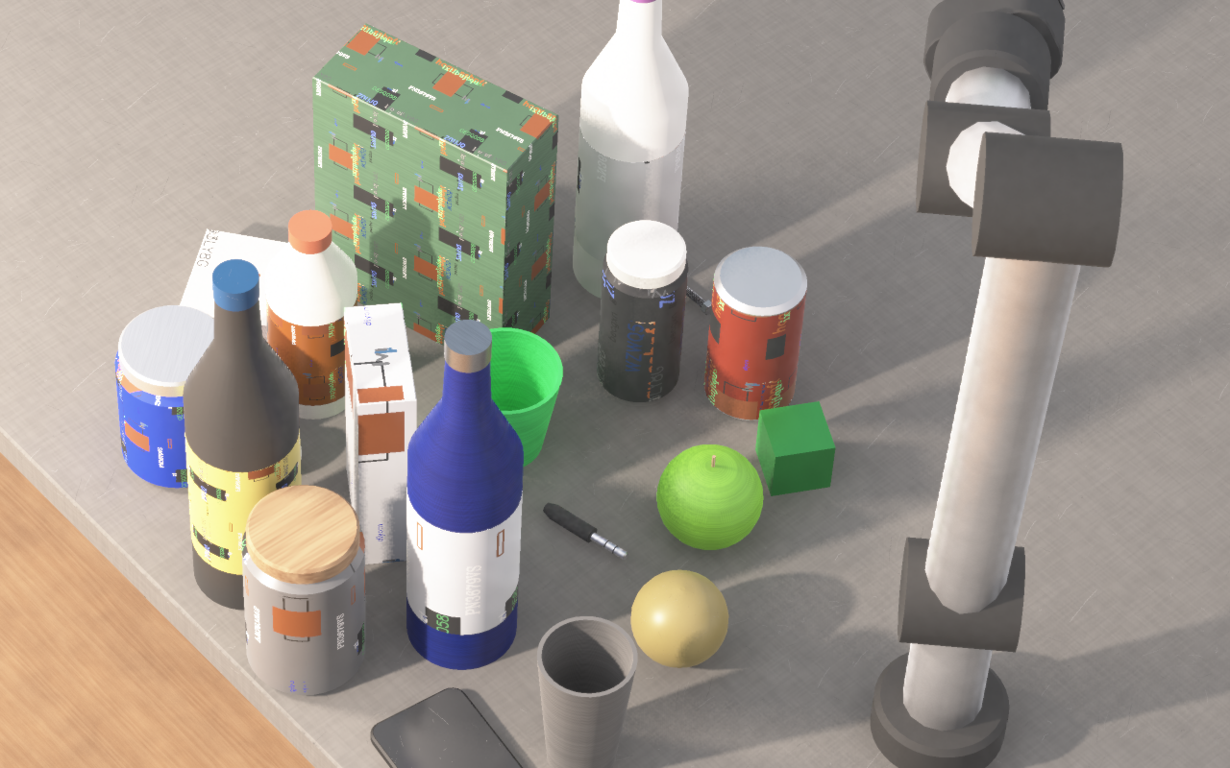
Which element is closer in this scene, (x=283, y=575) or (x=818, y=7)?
(x=283, y=575)

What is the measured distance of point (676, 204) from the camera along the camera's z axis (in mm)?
2860

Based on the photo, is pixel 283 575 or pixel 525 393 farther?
pixel 525 393

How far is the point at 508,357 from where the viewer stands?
279.7cm

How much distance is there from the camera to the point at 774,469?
9.087 feet

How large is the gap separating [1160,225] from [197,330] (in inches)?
29.71

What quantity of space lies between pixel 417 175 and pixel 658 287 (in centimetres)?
18.6

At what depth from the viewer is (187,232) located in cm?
293.3

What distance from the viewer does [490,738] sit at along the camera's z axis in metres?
2.635

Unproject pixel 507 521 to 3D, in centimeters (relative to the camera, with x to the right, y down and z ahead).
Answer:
(-7.0, 9.0, 257.9)

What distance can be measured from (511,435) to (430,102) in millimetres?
299

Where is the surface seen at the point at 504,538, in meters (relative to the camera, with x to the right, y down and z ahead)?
(-0.072, 0.102, 2.590)

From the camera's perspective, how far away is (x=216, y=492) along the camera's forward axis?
261.3 centimetres

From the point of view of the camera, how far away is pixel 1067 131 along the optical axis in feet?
9.984

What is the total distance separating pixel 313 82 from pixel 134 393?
25.2 cm

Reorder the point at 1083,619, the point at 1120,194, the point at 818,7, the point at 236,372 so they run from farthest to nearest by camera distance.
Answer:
the point at 818,7 > the point at 1083,619 > the point at 236,372 > the point at 1120,194

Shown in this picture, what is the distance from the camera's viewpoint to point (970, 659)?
2564mm
